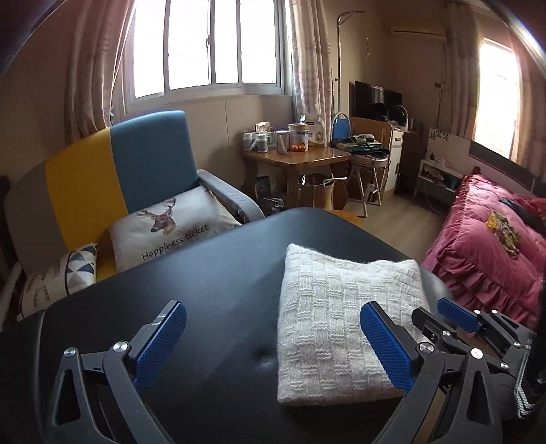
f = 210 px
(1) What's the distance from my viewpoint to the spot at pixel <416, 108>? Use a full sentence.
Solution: Looking through the camera, the spot at pixel <416, 108> is about 165.3 cm away.
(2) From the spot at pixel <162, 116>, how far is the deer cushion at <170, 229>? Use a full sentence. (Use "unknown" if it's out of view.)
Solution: The vector from the spot at pixel <162, 116> to the deer cushion at <170, 229> has a length of 55.3 cm.
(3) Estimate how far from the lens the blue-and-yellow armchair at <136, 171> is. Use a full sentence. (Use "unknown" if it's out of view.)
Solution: The blue-and-yellow armchair at <136, 171> lies at roughly 75.0 cm from the camera.
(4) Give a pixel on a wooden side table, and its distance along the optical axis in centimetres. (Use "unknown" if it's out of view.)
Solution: <296, 161>, 100.7 cm
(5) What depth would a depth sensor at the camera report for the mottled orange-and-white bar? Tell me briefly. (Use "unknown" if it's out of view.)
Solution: unknown
